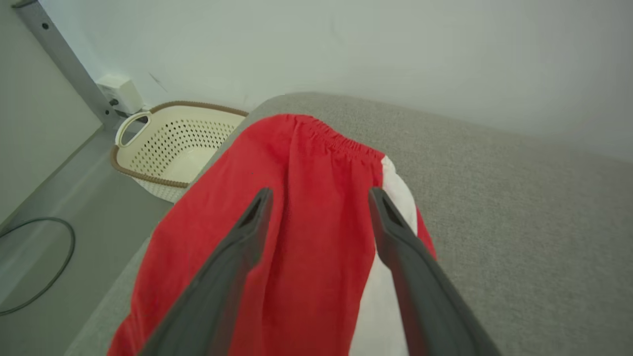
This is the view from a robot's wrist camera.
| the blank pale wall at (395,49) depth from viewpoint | 0.347 meters |
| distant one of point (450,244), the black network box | no black network box in this image |
